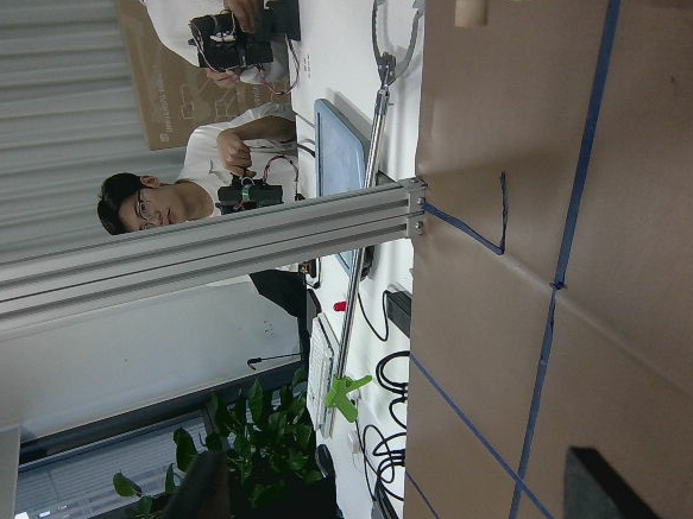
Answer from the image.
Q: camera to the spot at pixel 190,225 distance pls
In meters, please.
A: 0.548 m
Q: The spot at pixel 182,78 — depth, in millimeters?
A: 2783 mm
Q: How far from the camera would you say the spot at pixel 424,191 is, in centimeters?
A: 62.5 cm
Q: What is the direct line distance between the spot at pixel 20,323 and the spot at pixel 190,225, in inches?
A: 6.9 in
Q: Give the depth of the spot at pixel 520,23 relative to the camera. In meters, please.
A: 0.445 m
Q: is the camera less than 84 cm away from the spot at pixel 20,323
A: yes
